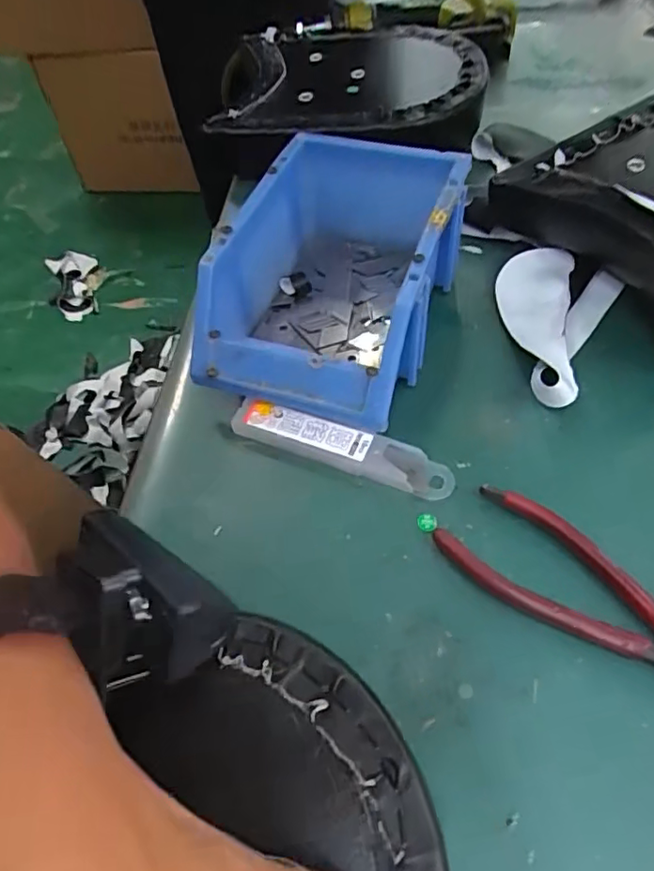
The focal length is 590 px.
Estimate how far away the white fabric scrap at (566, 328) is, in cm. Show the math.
Edge pixels: (603, 271), (545, 407)
Real size: about 9.3 cm
Size in the image = sqrt((603 - 545)^2 + (407 - 271)^2) = 148 px
Depth = focal length * real size / size in the image = 590 * 9.3 / 148 = 37.1 cm
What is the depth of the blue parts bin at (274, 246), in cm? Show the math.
Edge pixels: (363, 141), (287, 408)
Real size: about 17.1 cm
Size in the image = sqrt((363 - 287)^2 + (408 - 141)^2) = 278 px
Depth = focal length * real size / size in the image = 590 * 17.1 / 278 = 36.3 cm
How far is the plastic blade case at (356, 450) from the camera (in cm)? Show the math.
Edge pixels: (237, 410), (455, 485)
Real size: about 12.9 cm
Size in the image = sqrt((455 - 237)^2 + (485 - 410)^2) = 231 px
Depth = focal length * real size / size in the image = 590 * 12.9 / 231 = 32.9 cm
